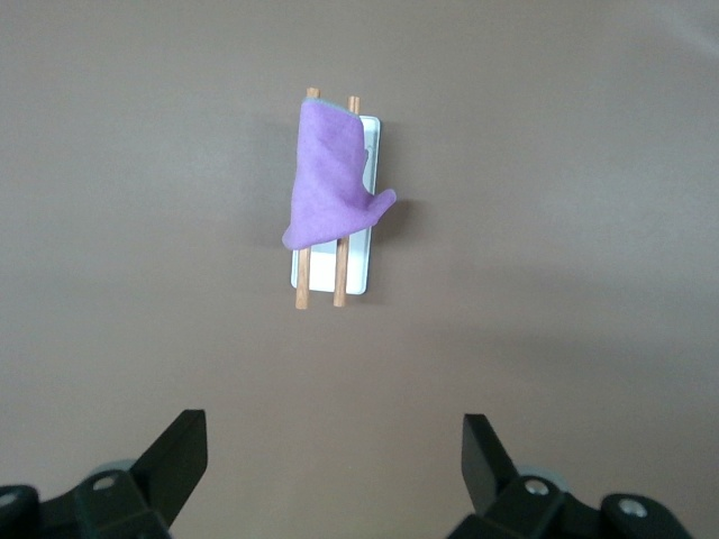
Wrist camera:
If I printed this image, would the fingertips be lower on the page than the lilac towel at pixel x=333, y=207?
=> Yes.
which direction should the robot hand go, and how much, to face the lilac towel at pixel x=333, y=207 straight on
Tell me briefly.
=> 2.1 centimetres left and 10.6 centimetres up should do it.
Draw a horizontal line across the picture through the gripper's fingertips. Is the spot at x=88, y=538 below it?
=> Yes.
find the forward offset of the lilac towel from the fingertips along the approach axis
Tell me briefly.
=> Estimated 30.1 centimetres.
